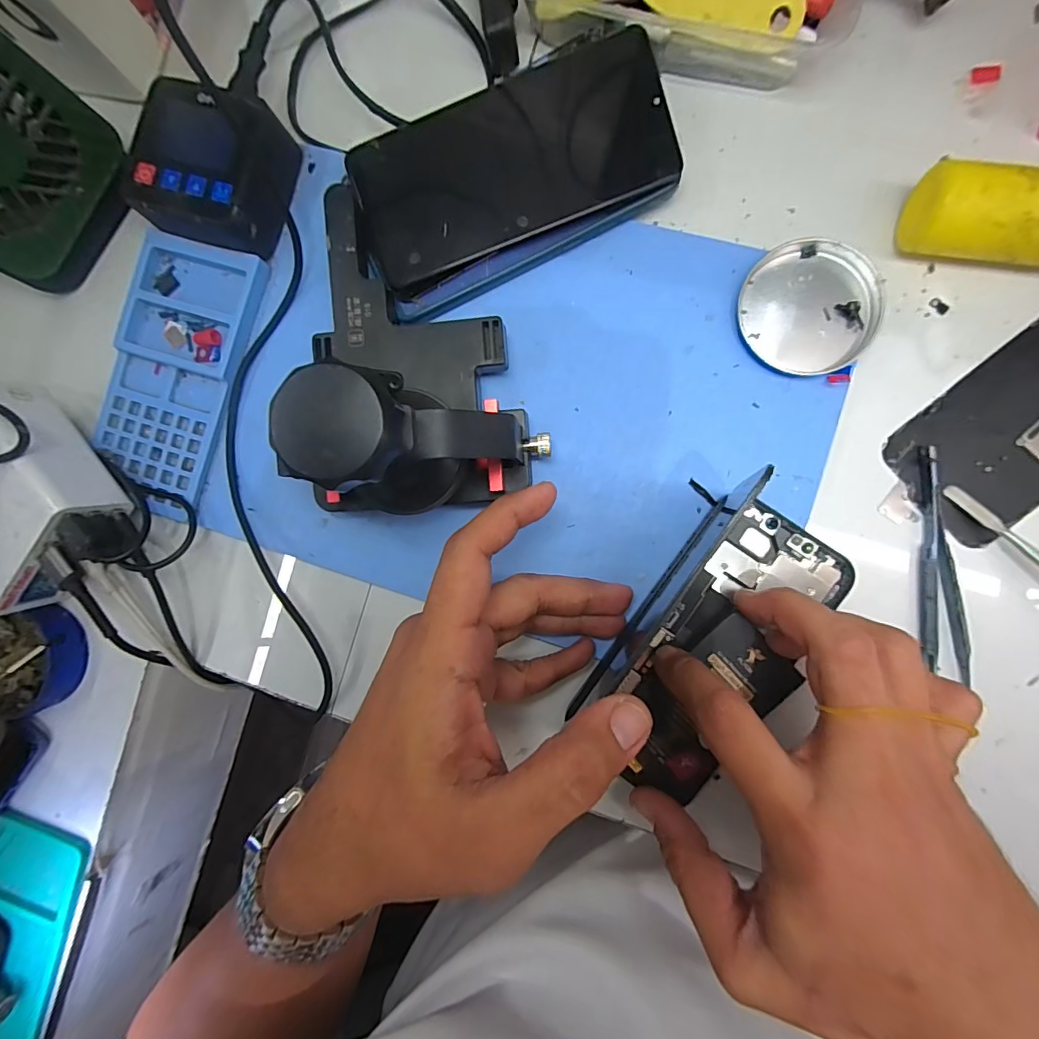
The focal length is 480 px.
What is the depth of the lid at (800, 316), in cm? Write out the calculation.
Opposite edges: (736, 307), (883, 307)
True size ≈ 7.2 cm
Size in pixels = 883 - 736 = 147 px
Depth = focal length * true size / size in pixels = 480 * 7.2 / 147 = 23.5 cm
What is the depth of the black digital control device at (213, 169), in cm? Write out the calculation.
Opposite edges: (130, 144), (295, 189)
True size ≈ 9.2 cm
Size in pixels = sqrt((295 - 130)^2 + (189 - 144)^2) = 171 px
Depth = focal length * true size / size in pixels = 480 * 9.2 / 171 = 25.8 cm
